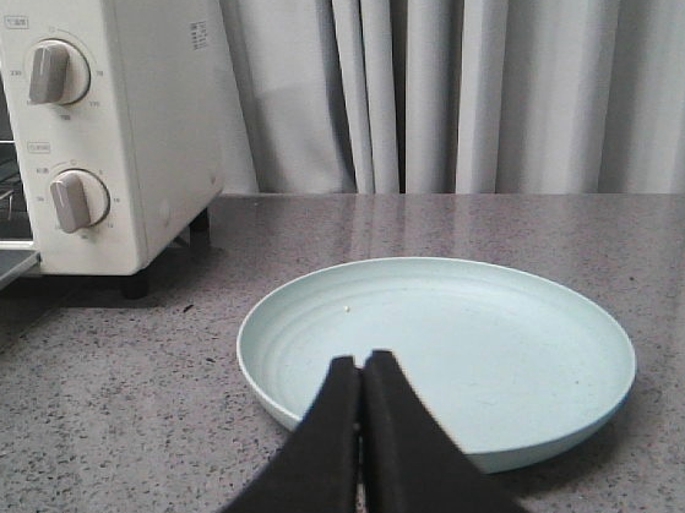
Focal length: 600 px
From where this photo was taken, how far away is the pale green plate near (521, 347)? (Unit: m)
roughly 0.334 meters
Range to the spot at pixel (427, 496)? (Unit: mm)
roughly 69 millimeters
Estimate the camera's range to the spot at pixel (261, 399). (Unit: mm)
roughly 260 millimeters
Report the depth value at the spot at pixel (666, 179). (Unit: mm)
roughly 650 millimeters
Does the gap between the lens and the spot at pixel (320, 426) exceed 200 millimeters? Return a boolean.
false
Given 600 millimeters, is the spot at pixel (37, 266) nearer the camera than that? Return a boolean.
true
